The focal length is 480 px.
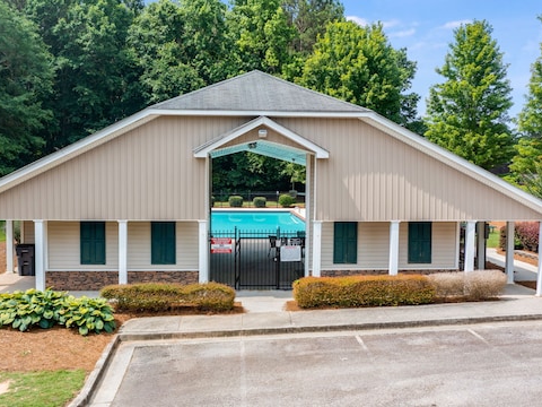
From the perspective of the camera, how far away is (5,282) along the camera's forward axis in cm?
1619

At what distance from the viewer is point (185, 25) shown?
143 feet

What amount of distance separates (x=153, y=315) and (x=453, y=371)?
24.3 feet

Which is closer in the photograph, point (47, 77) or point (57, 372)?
point (57, 372)

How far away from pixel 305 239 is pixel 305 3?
46810mm

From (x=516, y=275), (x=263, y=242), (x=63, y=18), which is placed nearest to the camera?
(x=516, y=275)

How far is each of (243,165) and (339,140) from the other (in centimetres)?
3021

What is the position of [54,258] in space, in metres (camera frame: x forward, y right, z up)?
(15.57, -7.15, -1.81)

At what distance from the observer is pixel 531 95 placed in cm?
2974

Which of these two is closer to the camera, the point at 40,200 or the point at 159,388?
the point at 159,388

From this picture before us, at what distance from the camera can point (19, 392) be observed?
7715 millimetres

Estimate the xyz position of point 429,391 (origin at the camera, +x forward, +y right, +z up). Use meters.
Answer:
(8.25, 2.72, -3.23)

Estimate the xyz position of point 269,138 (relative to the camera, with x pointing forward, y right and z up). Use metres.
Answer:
(14.78, -0.06, 2.01)

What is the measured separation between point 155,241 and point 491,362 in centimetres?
1044

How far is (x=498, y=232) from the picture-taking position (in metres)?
29.6

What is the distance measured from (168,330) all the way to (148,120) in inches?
257

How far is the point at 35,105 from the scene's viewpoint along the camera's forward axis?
35668mm

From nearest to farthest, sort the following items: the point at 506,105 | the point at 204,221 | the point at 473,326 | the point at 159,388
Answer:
the point at 159,388, the point at 473,326, the point at 204,221, the point at 506,105

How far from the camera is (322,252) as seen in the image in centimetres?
1633

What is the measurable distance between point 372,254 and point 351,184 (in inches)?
118

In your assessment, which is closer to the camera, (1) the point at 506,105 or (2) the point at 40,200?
(2) the point at 40,200

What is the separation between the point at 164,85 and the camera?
40.0 meters

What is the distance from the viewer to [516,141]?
126ft
